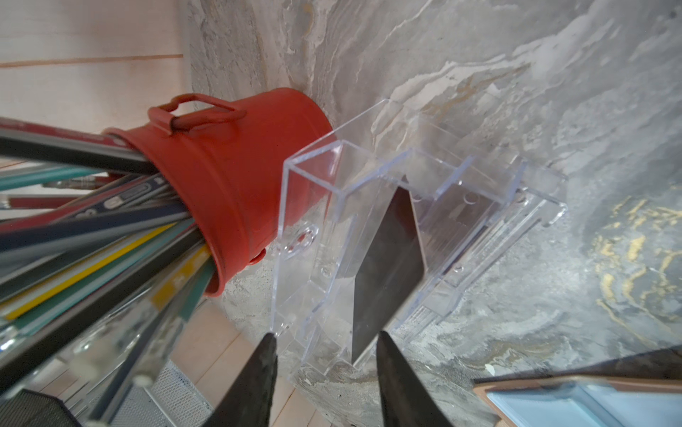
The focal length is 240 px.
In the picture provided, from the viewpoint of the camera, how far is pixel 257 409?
0.07 m

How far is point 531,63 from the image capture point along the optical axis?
0.350 ft

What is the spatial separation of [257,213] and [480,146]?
0.13 m

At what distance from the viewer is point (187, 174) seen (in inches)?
3.89

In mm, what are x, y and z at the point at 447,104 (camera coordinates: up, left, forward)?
(54, -68, 131)

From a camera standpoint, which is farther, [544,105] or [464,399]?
[464,399]

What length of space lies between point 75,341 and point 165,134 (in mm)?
78

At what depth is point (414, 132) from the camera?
0.484 ft

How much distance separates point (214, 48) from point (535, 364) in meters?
0.35

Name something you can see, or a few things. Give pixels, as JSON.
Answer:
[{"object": "black flat plastic card", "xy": [388, 266]}, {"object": "clear acrylic tiered rack", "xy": [476, 206]}]

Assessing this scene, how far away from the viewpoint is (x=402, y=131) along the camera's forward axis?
0.15 meters

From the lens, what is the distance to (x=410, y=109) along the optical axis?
0.468ft

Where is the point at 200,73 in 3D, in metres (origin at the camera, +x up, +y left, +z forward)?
(0.122, 0.118, 0.227)

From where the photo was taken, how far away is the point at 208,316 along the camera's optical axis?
24.55 inches

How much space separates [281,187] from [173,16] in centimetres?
22.7

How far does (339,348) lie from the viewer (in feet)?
1.10

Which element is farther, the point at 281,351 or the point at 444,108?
the point at 281,351

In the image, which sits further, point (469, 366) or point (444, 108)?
point (469, 366)
